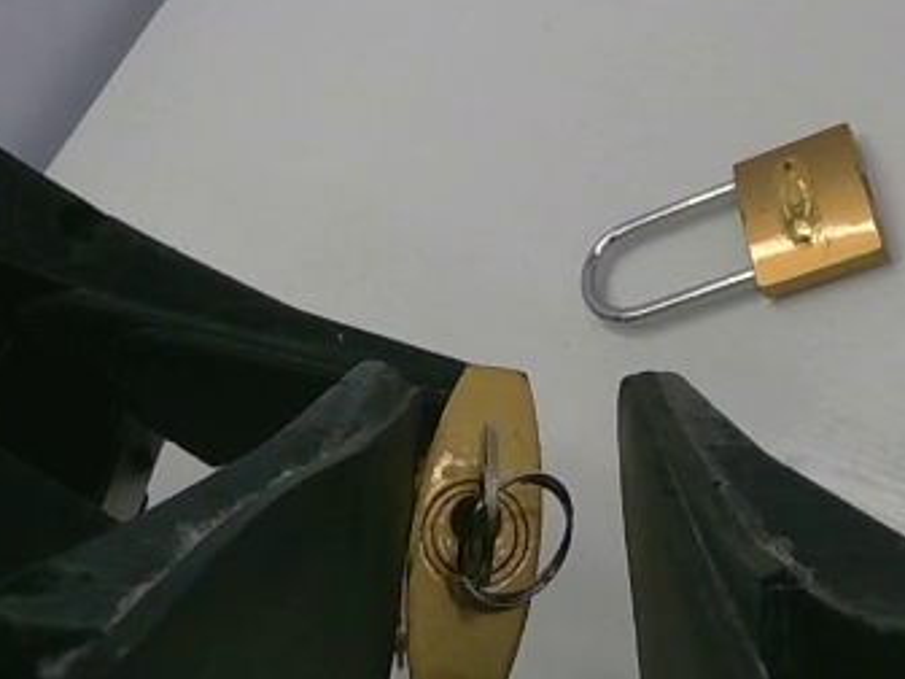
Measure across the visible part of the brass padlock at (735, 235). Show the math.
Physical span ≈ 11.8 cm
Opposite edges: (583, 286), (872, 190)
Span in pixels = √((872 - 583)² + (286 - 190)²) = 305 px
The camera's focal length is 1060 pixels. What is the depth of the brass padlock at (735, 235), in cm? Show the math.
Depth = focal length × physical span / span in pixels = 1060 × 11.8 / 305 = 41.0 cm
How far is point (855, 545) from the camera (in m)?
0.083
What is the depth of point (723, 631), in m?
0.077
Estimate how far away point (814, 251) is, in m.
0.364
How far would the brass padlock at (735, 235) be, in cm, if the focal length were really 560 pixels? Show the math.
Depth = focal length × physical span / span in pixels = 560 × 11.8 / 305 = 21.7 cm
